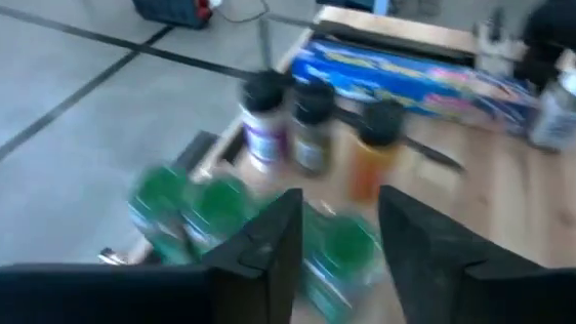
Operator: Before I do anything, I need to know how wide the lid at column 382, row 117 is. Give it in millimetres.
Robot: 35 millimetres
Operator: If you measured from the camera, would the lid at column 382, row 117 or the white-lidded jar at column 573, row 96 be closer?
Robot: the lid
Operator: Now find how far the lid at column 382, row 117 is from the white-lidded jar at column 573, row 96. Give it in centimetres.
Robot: 26.6 centimetres
